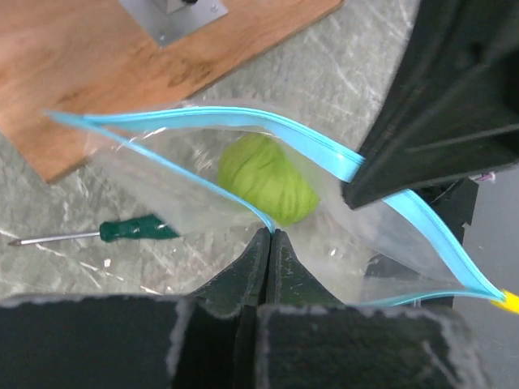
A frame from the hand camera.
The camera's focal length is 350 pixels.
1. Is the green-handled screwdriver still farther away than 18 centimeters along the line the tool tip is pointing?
no
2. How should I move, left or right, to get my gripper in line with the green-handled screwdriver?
left
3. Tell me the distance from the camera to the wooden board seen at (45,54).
~33.9 centimeters
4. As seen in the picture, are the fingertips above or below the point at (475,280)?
above
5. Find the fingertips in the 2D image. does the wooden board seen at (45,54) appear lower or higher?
higher
